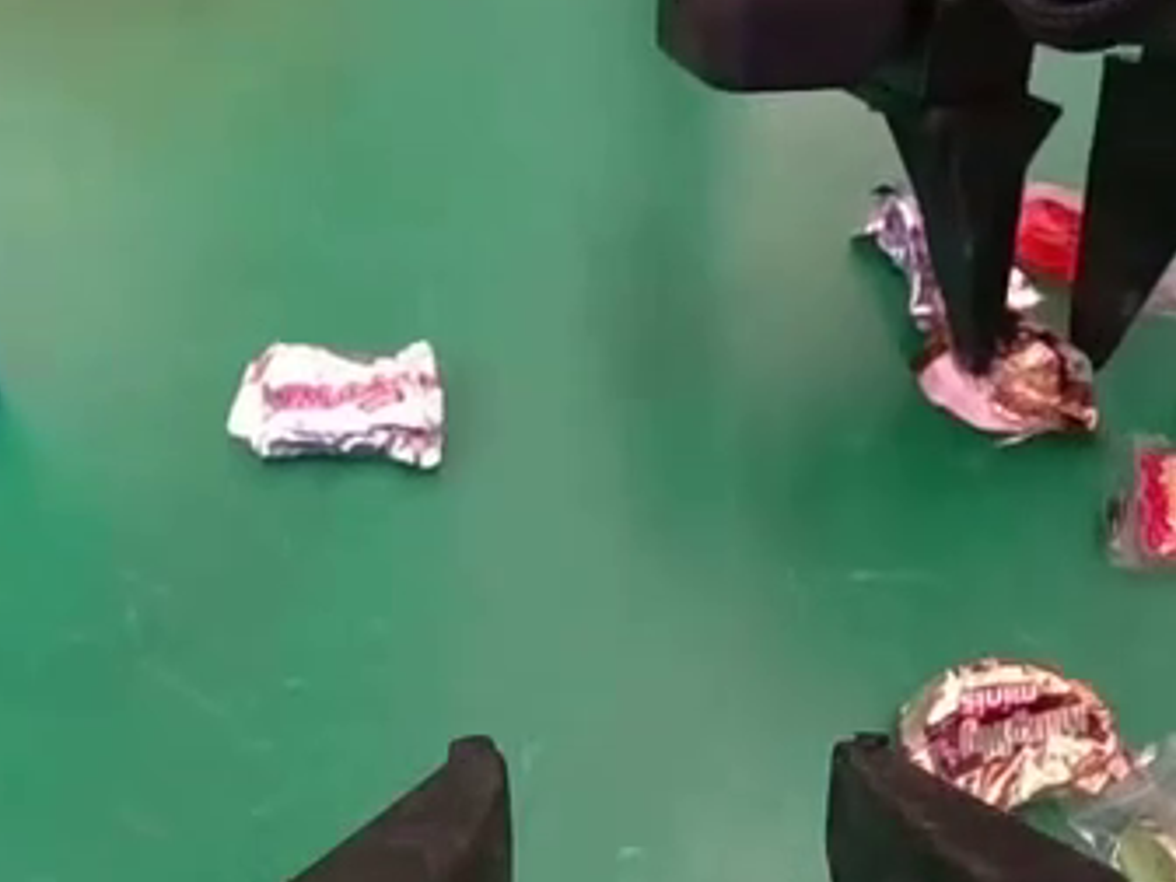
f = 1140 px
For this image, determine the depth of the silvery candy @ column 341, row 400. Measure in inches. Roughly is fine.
around 11 in
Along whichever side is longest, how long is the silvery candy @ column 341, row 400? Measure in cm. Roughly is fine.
around 5 cm
